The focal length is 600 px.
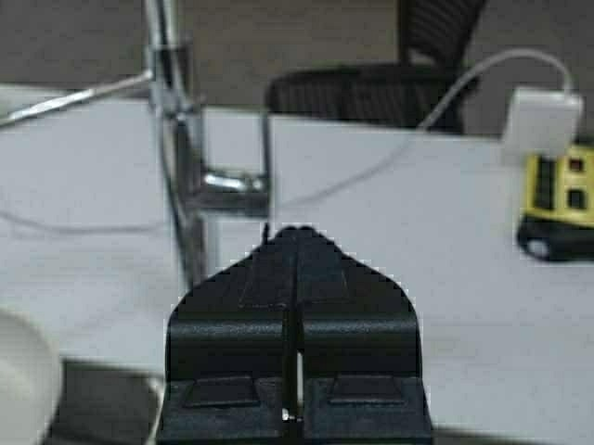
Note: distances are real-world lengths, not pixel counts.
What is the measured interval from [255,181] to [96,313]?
270 millimetres

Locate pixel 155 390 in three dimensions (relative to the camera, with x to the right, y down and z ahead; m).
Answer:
(-0.155, 0.170, 0.553)

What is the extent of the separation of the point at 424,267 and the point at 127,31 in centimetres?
265.5

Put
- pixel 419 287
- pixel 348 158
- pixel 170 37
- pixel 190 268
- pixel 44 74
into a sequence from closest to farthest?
1. pixel 170 37
2. pixel 190 268
3. pixel 419 287
4. pixel 348 158
5. pixel 44 74

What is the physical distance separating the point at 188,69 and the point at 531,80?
249.6cm

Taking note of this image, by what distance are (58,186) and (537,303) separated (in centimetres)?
62.7

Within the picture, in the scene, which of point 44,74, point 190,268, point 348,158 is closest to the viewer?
point 190,268

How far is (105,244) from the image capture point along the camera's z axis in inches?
28.13

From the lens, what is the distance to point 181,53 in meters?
0.423

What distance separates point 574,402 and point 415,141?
1.536 feet

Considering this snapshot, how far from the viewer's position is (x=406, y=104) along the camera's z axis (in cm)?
166.3

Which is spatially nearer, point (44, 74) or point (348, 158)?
point (348, 158)

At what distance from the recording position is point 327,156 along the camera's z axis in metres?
0.875

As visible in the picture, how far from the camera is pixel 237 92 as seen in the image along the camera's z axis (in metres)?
2.479

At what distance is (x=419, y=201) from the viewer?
2.597ft

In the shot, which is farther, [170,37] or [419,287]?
[419,287]

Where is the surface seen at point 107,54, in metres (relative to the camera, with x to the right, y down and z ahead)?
(-0.979, -0.712, 2.709)

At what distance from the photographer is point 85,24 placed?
3.015 meters

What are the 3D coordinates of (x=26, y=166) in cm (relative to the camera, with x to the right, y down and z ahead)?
(-41.7, -6.1, 83.9)

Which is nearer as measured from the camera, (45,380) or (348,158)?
(45,380)

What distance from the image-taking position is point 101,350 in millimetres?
588

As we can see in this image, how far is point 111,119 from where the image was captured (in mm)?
944

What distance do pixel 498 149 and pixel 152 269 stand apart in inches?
20.90
